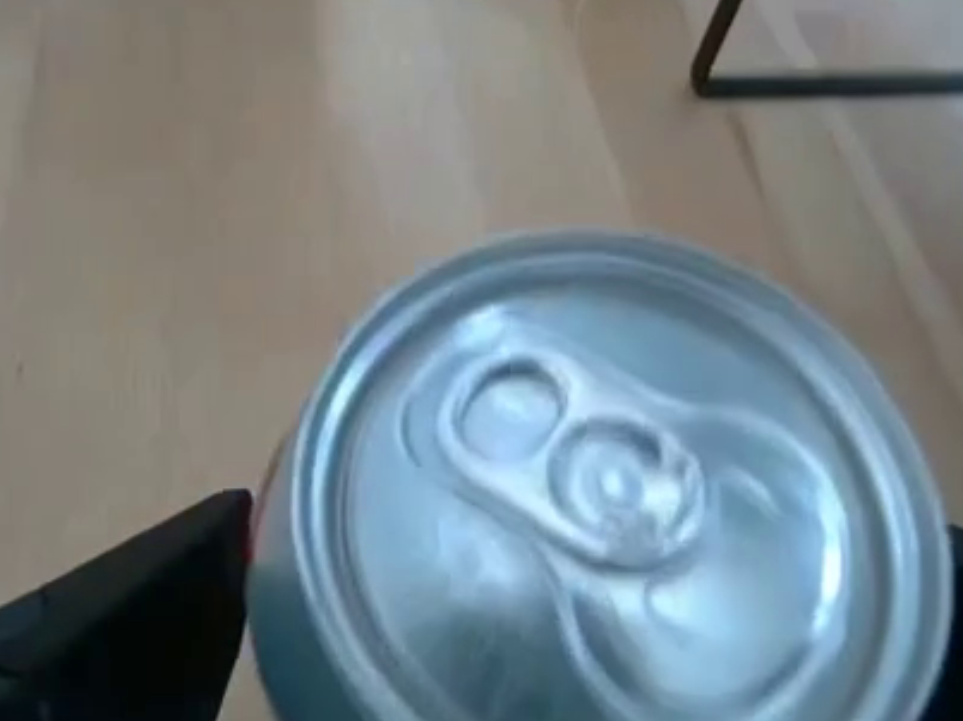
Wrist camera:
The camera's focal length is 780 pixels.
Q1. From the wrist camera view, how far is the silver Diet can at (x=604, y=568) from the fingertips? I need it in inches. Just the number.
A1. 1.7

